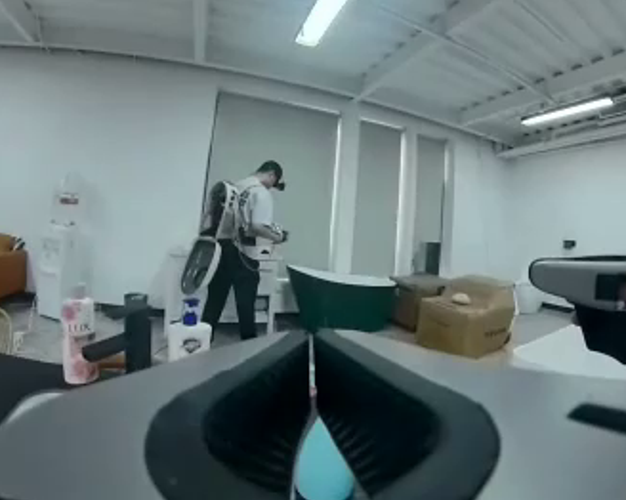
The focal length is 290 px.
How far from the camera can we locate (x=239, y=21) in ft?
6.660

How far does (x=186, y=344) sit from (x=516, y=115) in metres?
4.657

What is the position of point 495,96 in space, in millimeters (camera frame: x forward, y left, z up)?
(2976, -2374, 1842)

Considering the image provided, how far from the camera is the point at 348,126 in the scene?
3.364m

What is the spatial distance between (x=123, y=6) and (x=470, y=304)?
14.090 feet

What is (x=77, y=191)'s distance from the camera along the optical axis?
2.253m

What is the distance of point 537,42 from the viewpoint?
5.896 feet

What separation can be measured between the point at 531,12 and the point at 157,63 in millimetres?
3647

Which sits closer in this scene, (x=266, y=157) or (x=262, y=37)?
(x=262, y=37)

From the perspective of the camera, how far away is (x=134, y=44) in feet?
7.111

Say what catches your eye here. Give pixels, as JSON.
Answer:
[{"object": "bottle", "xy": [323, 462]}]

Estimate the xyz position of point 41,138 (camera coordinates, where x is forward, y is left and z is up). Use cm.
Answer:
(211.9, 281.9, 98.9)

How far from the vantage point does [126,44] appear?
7.018 feet

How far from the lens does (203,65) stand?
264.4 cm

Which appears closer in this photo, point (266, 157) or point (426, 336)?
point (426, 336)

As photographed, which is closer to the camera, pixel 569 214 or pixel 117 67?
pixel 117 67

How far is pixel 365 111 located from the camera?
3404 mm

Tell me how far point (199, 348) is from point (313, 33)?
2166 millimetres
